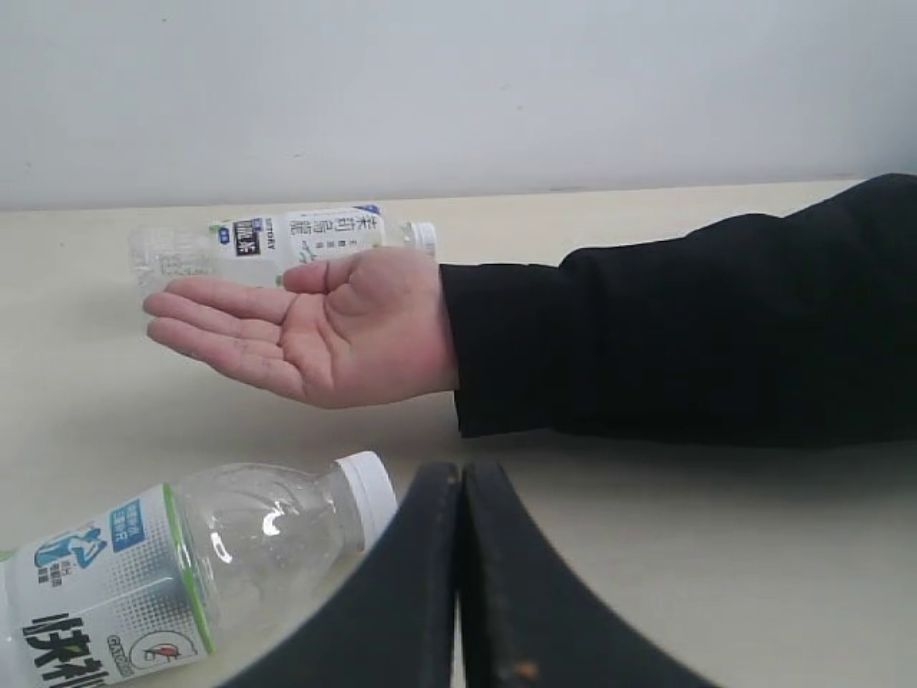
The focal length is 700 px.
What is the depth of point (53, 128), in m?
0.645
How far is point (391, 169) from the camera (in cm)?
68.3
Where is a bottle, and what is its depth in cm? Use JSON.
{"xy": [119, 598], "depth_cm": 24.8}
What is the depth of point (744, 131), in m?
0.677
